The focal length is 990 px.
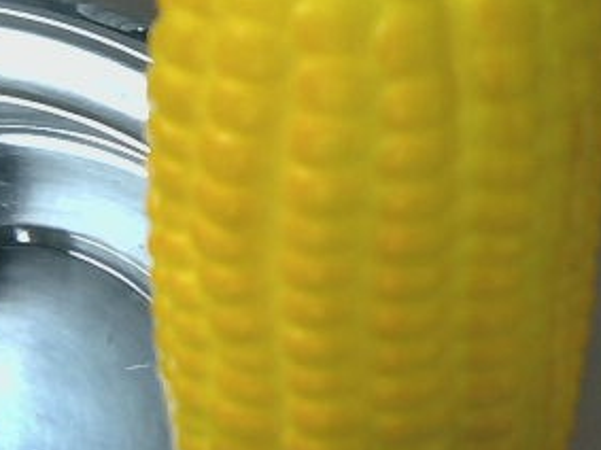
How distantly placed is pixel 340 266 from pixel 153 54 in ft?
0.09

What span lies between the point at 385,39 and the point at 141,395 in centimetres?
22.7

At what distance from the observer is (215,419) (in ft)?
0.35

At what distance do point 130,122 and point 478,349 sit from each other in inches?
5.11

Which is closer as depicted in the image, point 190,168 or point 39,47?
point 190,168

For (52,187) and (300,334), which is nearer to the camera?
(300,334)

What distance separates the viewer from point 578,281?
0.10 m

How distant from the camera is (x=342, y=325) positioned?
0.314 feet

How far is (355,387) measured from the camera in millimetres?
99

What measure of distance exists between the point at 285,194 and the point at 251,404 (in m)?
0.02

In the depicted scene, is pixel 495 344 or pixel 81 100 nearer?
pixel 495 344

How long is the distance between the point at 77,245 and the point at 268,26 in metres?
0.21

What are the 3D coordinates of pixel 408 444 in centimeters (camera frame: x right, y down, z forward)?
(1.1, 2.2, 10.2)

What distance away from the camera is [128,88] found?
0.21 metres

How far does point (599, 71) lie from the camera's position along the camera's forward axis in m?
0.10

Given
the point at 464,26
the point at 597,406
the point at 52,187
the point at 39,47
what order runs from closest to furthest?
the point at 464,26 < the point at 39,47 < the point at 52,187 < the point at 597,406

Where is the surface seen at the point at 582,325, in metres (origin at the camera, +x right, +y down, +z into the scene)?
(0.031, 0.011, 0.109)

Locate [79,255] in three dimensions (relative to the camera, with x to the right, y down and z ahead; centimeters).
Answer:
(-6.6, 0.9, 29.4)

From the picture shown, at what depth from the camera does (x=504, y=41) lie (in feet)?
0.29

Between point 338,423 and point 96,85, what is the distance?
127mm

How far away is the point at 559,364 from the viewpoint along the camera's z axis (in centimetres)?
10.6

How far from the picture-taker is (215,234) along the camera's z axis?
96 mm

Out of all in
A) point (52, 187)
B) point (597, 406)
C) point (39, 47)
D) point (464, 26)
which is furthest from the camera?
point (597, 406)
